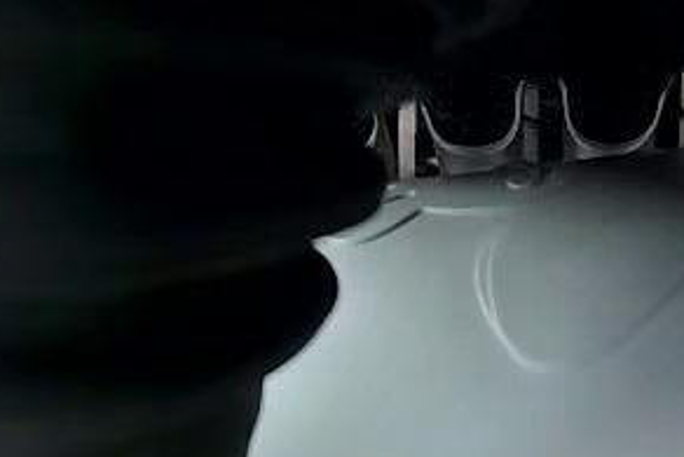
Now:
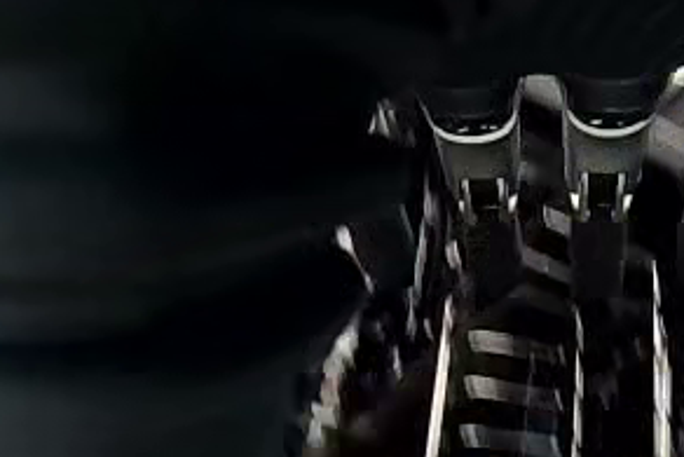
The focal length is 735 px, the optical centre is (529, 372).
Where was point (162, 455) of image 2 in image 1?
on the gripper
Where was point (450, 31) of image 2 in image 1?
on the gripper
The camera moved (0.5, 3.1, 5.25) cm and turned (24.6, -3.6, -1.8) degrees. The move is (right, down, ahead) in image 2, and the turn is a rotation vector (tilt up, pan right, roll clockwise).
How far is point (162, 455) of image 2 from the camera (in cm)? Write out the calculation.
In image 1: it moves with the camera, so can't triangulate
Depth ≈ 6.0 cm
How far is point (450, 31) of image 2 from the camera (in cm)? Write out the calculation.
In image 1: it moves with the camera, so can't triangulate
Depth ≈ 6.7 cm
